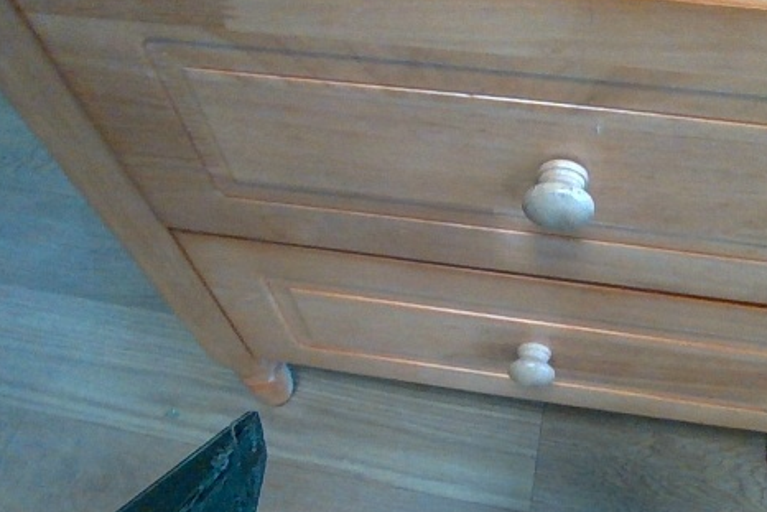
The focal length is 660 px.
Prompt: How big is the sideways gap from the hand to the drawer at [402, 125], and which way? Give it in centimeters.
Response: left: 3.2 centimeters

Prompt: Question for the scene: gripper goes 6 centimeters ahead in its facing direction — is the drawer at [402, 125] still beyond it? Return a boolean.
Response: true

